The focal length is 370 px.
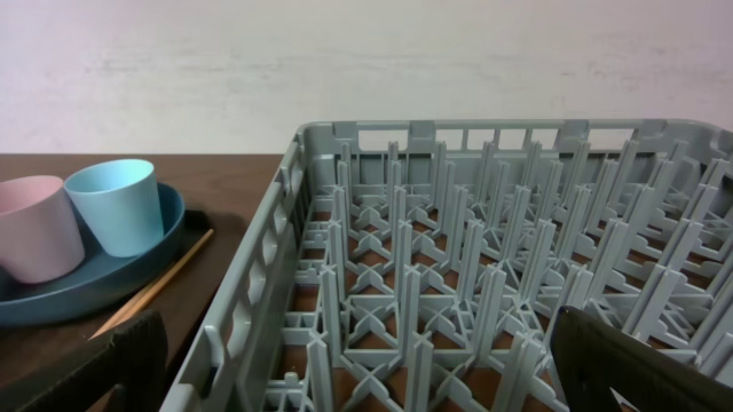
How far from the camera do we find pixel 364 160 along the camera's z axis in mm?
455

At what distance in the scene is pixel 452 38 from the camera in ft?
1.710

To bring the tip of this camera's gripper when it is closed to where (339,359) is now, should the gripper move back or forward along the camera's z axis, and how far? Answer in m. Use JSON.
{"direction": "forward", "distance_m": 0.173}

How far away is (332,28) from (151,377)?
52.4 cm

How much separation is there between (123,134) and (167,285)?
1.302ft

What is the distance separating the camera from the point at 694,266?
35.6 centimetres

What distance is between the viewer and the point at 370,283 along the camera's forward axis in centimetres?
35.1

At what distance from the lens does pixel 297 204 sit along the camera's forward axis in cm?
38.3

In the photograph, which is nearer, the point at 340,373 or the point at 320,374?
the point at 320,374

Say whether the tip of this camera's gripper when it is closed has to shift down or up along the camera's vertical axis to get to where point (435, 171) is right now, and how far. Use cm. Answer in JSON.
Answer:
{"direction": "up", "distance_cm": 7.5}

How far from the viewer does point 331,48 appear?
536 millimetres

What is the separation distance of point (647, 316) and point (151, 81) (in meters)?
0.671

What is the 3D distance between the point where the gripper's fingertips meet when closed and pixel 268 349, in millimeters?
188

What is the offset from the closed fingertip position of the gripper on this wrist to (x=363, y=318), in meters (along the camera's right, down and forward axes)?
(0.001, 0.057, 0.205)

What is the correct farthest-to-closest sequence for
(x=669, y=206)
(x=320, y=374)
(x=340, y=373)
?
(x=669, y=206) → (x=340, y=373) → (x=320, y=374)

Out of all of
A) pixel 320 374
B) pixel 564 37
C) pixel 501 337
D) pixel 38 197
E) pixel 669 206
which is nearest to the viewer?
pixel 320 374

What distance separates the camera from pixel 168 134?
0.615 metres

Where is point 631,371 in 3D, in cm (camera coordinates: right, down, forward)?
(5.0, 3.1, 6.8)

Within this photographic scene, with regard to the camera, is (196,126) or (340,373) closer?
(340,373)

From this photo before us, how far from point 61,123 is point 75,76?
0.093 metres

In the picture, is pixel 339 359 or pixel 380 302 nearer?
pixel 339 359

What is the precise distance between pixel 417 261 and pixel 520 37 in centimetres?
36.2

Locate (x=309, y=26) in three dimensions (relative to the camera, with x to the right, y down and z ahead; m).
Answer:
(-0.075, -0.251, 0.523)

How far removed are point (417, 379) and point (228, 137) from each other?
20.30 inches

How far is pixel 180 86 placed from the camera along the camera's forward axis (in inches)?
22.58

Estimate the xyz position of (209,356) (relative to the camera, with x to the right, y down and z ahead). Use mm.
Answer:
(-74, 73, 177)

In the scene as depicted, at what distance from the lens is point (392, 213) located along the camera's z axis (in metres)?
0.415
